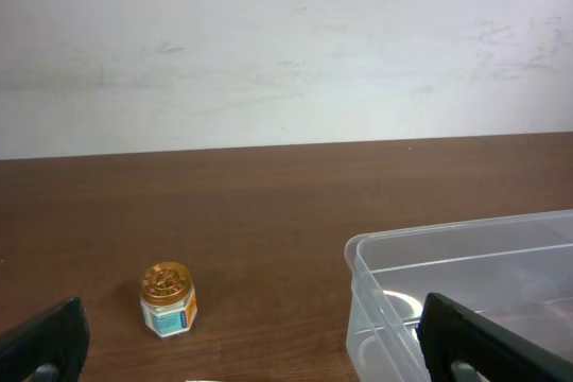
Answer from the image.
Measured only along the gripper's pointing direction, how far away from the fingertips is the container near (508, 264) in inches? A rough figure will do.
Depth-wise, along the approach, the container near (508, 264) lies in front of the fingers by 6 in.
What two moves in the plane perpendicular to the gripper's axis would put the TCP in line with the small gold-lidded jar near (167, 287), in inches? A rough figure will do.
Aligning the claw with the small gold-lidded jar near (167, 287) in the gripper's own frame takes 3 in to the left and 4 in down.
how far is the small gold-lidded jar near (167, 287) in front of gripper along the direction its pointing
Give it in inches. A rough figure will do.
For the fingertips to be even with the small gold-lidded jar near (167, 287), the arm must advance 5 in.
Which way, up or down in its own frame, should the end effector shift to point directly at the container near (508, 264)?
For pointing at the container near (508, 264), the required vertical shift in the tool frame is down.
